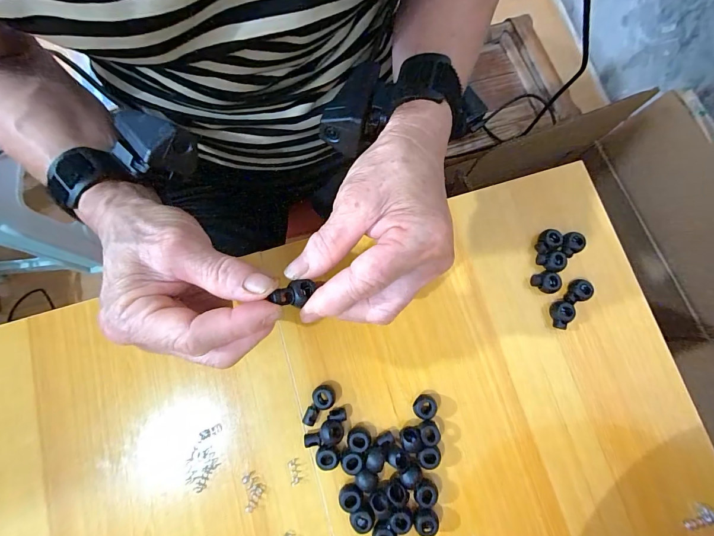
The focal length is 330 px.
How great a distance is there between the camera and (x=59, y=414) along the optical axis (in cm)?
26.1

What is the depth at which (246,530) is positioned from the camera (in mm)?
246

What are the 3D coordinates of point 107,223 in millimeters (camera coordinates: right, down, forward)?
(-142, -25, 190)

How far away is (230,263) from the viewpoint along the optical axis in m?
0.18

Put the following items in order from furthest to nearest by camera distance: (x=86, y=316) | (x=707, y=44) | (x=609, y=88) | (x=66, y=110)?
(x=609, y=88) → (x=707, y=44) → (x=86, y=316) → (x=66, y=110)

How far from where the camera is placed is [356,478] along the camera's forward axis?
0.24m

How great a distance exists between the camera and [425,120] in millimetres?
196

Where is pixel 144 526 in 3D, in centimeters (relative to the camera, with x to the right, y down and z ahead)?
(-15.6, 19.1, 24.6)

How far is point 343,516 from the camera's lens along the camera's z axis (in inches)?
9.77

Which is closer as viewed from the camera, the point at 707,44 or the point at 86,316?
the point at 86,316

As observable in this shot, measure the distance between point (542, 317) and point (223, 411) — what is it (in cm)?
26.9

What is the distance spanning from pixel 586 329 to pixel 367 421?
0.629 ft

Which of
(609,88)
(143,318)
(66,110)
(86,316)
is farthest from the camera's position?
(609,88)

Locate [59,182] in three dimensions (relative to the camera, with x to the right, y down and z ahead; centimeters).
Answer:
(-19.0, -5.4, 21.3)

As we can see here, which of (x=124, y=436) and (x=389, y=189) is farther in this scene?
(x=124, y=436)

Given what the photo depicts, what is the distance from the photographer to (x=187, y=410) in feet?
0.85

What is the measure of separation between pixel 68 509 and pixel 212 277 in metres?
0.23

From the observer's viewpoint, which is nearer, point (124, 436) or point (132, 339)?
point (132, 339)

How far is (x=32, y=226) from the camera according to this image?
1.971 feet

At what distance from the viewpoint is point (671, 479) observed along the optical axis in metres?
0.25

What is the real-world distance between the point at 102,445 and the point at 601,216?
446 mm

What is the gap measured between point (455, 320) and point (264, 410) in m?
0.17

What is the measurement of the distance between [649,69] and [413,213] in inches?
37.63
